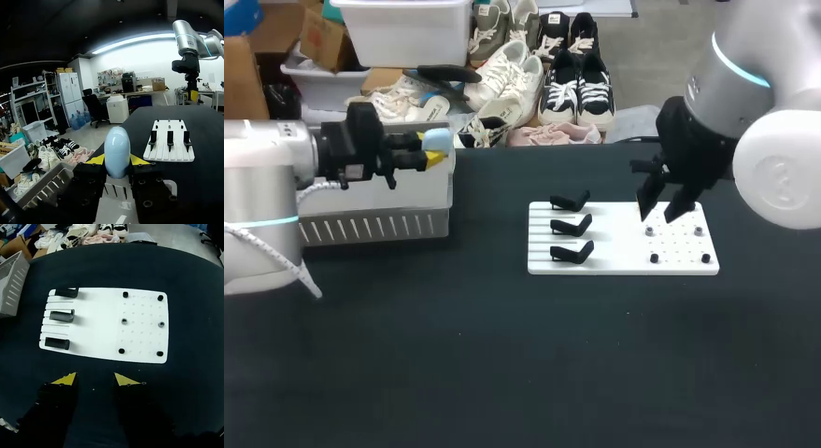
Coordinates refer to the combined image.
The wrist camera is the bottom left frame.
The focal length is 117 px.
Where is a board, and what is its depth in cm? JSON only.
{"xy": [137, 335], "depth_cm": 22.6}
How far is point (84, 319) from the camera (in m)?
0.257
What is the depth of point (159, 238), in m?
1.086
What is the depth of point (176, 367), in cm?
20.3
